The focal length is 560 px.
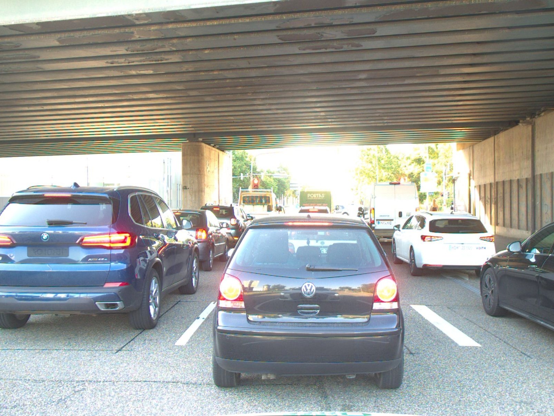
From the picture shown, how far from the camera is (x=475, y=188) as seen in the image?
100ft

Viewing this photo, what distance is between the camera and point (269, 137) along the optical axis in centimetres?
3095

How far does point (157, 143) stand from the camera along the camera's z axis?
33700 mm

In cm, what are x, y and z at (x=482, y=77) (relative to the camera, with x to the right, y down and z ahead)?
(607, -367, 1628)

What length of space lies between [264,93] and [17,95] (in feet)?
26.3

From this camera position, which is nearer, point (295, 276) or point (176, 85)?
point (295, 276)

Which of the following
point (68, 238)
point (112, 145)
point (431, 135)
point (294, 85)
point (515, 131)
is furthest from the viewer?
point (112, 145)

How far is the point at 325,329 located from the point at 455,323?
3.95 meters

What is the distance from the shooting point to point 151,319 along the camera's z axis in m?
6.91

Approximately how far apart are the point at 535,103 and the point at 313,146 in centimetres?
1740

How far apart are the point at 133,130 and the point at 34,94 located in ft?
29.8

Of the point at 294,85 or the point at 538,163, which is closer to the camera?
the point at 294,85

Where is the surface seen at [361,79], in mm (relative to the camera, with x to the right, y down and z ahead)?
(2526, -3675, 16666)

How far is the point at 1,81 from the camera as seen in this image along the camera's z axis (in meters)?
16.3

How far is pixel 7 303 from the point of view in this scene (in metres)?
6.25

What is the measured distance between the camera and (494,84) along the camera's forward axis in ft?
56.8

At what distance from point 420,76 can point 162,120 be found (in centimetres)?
1202

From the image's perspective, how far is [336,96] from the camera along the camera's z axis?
1914 cm

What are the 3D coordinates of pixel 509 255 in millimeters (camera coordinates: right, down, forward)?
(3213, 631, 7626)

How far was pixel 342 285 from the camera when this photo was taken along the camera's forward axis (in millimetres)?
4345

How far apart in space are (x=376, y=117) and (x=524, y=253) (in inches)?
678

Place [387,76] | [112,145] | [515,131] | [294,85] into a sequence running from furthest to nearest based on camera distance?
[112,145], [515,131], [294,85], [387,76]

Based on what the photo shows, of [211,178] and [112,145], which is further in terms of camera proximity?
[112,145]
